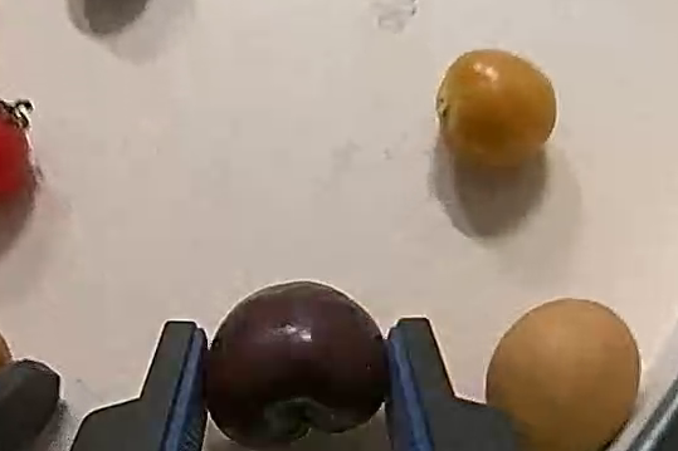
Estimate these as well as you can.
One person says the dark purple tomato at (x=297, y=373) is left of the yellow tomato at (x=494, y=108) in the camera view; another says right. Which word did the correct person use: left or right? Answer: left
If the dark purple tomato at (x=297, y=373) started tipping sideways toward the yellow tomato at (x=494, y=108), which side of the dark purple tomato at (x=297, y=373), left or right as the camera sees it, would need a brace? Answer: right
